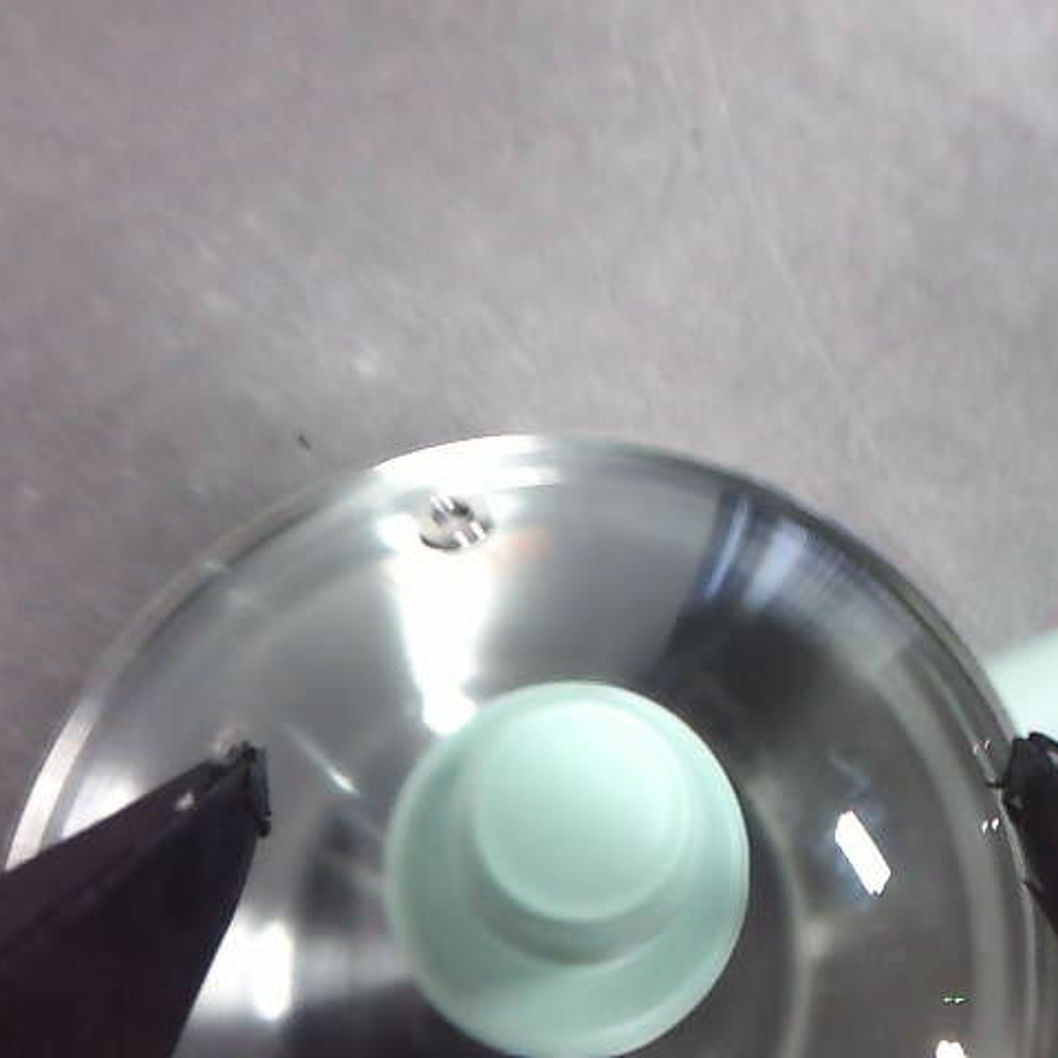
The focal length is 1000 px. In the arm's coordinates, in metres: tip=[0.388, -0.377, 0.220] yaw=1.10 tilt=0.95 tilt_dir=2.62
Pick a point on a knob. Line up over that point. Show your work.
Knob: at (569, 860)
Going straight down, the gripper lands at: (648, 770)
Offset right in the image: about -0.009 m
Offset up in the image: about -0.011 m
Image right, in the arm's axes = (cos(yaw), sin(yaw)) = (cos(1.10), sin(1.10)) = (0.454, 0.891)
Image up, in the arm's axes = (-sin(yaw), cos(yaw)) = (-0.891, 0.454)
Move = offset right * image right + offset up * image up = -0.009 * (0.454, 0.891) + (-0.011) * (-0.891, 0.454) = (0.006, -0.013) m
New position = tip + move = (0.388, -0.377) + (0.006, -0.013) = (0.394, -0.390) m
Length of the move = sqrt(0.006^2 + (-0.013)^2) = 0.014 m
Lined up to begin with (within 0.02 m)? 0.014 < 0.02, so yes
